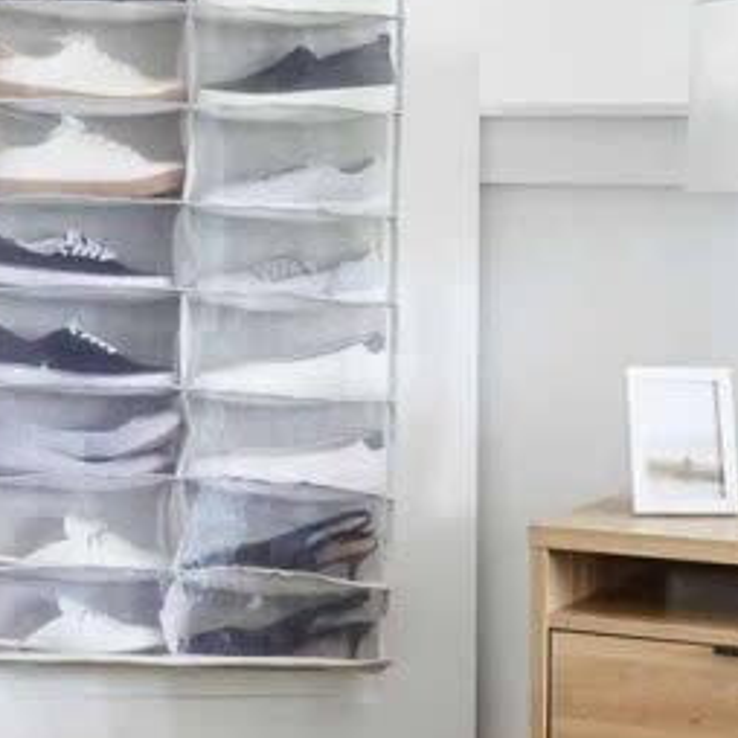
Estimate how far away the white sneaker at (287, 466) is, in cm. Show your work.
Opposite edges: (189, 468), (387, 468)
Real size across the line of sight: about 28.3 cm
Size in the image = 387 - 189 = 198 px
Focal length: about 2600 px
Distance = focal length * real size / size in the image = 2600 * 28.3 / 198 = 371.6 cm
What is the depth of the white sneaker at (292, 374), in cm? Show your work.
Opposite edges: (201, 388), (391, 357)
Real size across the line of sight: about 27.5 cm
Size in the image = sqrt((391 - 201)^2 + (388 - 357)^2) = 193 px
Distance = focal length * real size / size in the image = 2600 * 27.5 / 193 = 370.5 cm
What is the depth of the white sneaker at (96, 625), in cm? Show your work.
Opposite edges: (21, 641), (159, 645)
Real size across the line of sight: about 19.6 cm
Size in the image = sqrt((159 - 21)^2 + (645 - 641)^2) = 138 px
Distance = focal length * real size / size in the image = 2600 * 19.6 / 138 = 369.3 cm
